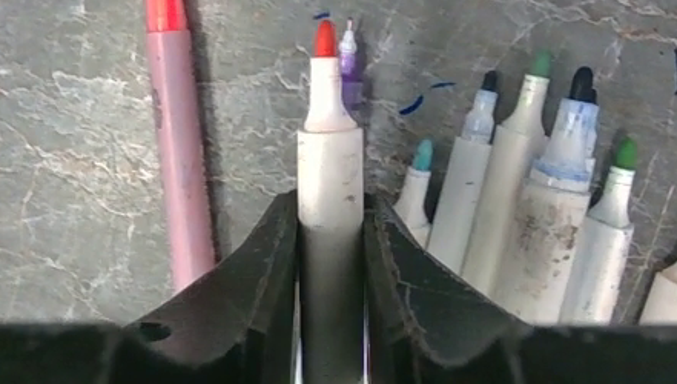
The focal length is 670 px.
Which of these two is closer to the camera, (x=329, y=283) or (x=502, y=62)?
(x=329, y=283)

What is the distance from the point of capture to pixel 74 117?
6.88 inches

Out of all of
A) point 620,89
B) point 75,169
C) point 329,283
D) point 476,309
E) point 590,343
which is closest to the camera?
point 590,343

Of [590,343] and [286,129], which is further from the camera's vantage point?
[286,129]

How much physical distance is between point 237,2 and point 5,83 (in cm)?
6.7

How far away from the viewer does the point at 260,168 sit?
0.564 ft

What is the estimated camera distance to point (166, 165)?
6.61 inches

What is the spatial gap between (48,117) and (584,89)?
13.6 cm

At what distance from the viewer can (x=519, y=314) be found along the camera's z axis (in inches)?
6.07

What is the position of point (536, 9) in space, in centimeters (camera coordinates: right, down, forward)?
(4.7, -4.4, 15.5)

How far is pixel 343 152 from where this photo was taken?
121 mm

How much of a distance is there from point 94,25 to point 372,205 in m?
0.091

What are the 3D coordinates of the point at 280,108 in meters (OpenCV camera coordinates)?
(-0.015, -0.022, 0.168)

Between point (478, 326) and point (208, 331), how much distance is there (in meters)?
0.031

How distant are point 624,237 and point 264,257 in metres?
0.096

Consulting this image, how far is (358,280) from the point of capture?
0.410ft

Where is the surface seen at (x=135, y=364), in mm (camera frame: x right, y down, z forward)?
(-11, 10, 38)

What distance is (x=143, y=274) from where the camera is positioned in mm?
183

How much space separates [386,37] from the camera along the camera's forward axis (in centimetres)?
16.1

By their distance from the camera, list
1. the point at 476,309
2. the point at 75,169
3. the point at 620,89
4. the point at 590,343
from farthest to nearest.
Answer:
the point at 75,169
the point at 620,89
the point at 476,309
the point at 590,343

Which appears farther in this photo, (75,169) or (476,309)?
(75,169)

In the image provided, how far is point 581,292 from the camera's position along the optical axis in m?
0.159
